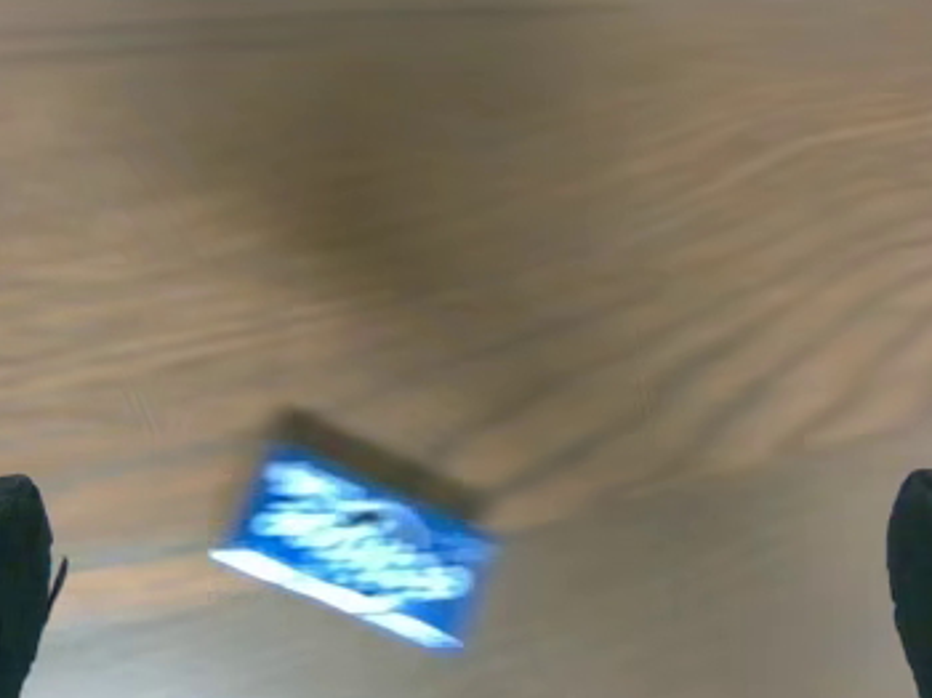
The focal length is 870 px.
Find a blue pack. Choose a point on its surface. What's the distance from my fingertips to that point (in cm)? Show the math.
Where the fingertips would meet: pixel (453, 545), depth ~ 9.5 cm
Blue pack: pixel (336, 539), depth ~ 26.5 cm
Forward = object depth - fingertip depth = 26.5 - 9.5 = 17.0 cm
Right of the fingertips ~ -3.6 cm
Down from the fingertips ~ 6.1 cm
Distance = sqrt(forward**2 + right**2 + down**2) = sqrt(17.0**2 + (-3.6)**2 + 6.1**2) = 18.4 cm
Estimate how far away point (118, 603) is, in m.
0.269
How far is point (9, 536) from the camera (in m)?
0.089
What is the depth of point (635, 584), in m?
0.305
